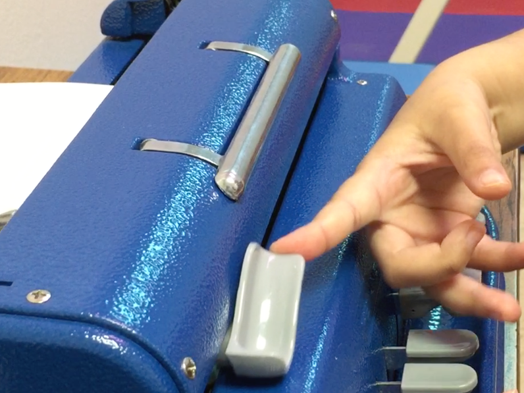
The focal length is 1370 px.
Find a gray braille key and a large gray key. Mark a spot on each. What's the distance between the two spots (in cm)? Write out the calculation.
Gray braille key: at (264, 314), depth ≈ 43.8 cm
Large gray key: at (429, 383), depth ≈ 48.2 cm
Difference in the image plane ≈ 6.2 cm
Depth difference = 48.2 − 43.8 = 4.4 cm
Straight-line distance = √(difference in the image plane² + depth difference²) = √(6.2² + 4.4²) = 7.6 cm
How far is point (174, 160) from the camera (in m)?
0.445
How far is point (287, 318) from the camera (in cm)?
43.6
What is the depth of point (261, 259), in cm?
45.1
